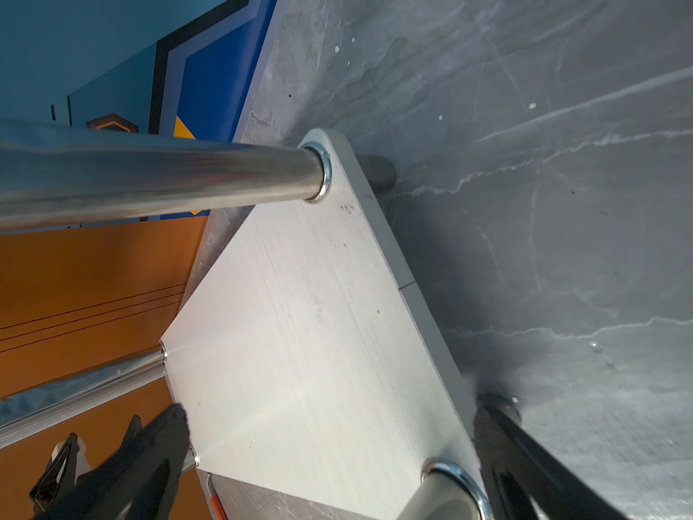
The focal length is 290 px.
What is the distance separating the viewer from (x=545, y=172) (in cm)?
14.7

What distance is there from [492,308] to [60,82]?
0.37 metres

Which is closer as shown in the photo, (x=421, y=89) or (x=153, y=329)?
(x=421, y=89)

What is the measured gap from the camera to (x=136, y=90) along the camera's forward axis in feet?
0.89

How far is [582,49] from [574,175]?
5.0cm

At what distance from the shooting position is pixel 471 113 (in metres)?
0.16

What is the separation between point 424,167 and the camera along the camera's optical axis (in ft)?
0.61

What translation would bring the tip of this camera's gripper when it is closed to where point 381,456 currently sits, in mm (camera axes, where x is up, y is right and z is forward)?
(-54, 24, 71)

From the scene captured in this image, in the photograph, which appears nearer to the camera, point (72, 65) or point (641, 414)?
point (641, 414)

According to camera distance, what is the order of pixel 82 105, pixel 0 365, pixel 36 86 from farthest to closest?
pixel 0 365, pixel 82 105, pixel 36 86

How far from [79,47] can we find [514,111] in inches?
12.75

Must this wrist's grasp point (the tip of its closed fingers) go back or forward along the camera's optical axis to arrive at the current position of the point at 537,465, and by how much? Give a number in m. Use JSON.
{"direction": "back", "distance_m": 0.024}

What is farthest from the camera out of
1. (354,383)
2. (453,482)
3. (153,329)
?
(153,329)

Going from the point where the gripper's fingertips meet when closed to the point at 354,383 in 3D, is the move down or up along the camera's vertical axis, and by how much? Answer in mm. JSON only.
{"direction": "down", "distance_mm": 19}

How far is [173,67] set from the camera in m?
0.27

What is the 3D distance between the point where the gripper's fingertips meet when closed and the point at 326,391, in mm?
104

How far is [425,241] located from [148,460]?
0.560 feet

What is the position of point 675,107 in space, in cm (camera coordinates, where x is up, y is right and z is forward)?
(5.4, 12.5, 11.7)

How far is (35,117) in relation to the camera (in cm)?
23.9

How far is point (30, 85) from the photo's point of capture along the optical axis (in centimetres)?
22.2

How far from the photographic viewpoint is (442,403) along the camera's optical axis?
0.445ft

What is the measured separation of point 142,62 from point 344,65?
0.19 metres

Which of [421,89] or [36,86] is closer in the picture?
[421,89]

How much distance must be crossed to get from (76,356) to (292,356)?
2.112ft

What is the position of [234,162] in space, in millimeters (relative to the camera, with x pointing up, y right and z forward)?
(38, -47, 118)

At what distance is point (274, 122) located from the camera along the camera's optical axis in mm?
281

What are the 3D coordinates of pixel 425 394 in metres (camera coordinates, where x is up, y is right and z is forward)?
(-0.059, 0.037, 0.141)
